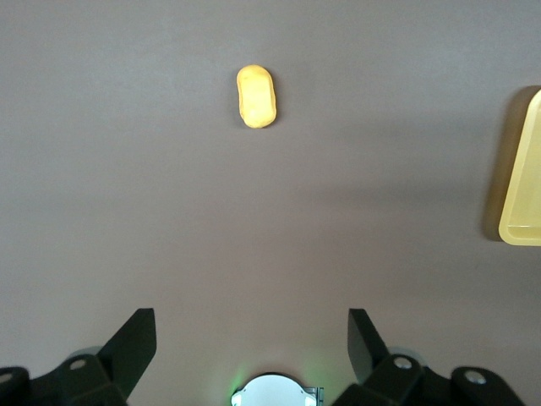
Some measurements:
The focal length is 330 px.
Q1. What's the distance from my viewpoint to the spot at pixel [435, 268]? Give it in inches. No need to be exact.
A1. 24

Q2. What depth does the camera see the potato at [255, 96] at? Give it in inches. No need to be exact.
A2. 19

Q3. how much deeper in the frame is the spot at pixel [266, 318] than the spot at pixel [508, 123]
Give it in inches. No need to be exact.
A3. 5

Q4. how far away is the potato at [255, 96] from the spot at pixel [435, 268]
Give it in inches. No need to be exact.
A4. 17

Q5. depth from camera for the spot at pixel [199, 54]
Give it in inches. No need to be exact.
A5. 20

